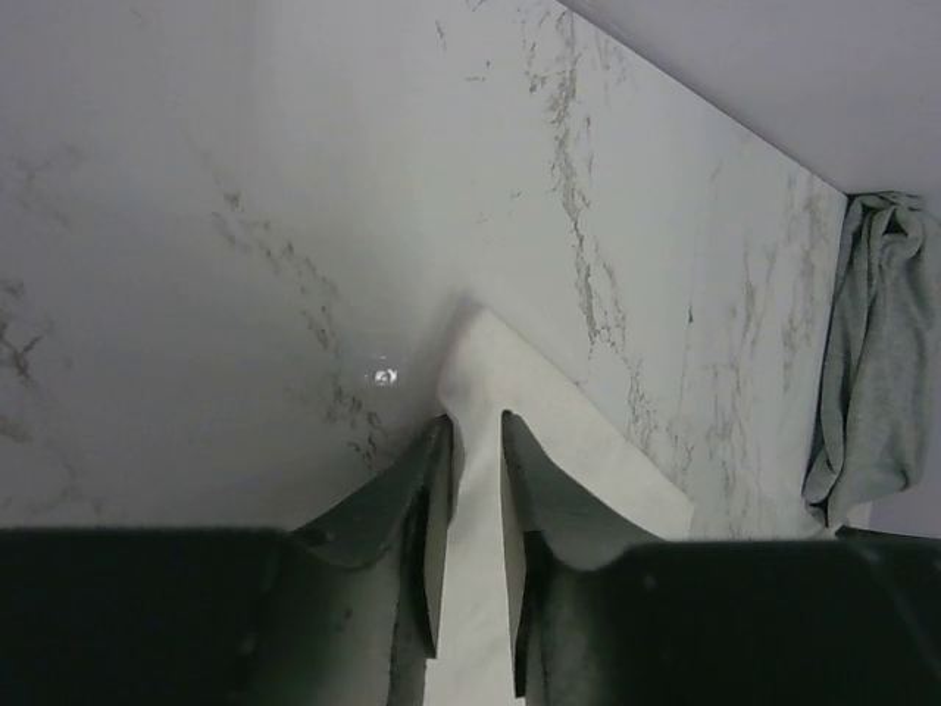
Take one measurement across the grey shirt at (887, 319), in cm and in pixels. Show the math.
Real size: about 23.4 cm
Edge pixels: (859, 503), (907, 195)
Apparent size = sqrt((907 - 859)^2 + (503 - 195)^2) = 312 px
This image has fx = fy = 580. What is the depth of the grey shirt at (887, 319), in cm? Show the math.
Depth = focal length * real size / apparent size = 580 * 23.4 / 312 = 43.5 cm
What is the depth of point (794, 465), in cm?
39.9
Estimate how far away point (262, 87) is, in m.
0.110
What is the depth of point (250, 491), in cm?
11.8
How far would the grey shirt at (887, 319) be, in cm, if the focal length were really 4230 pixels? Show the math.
Depth = focal length * real size / apparent size = 4230 * 23.4 / 312 = 317.2 cm
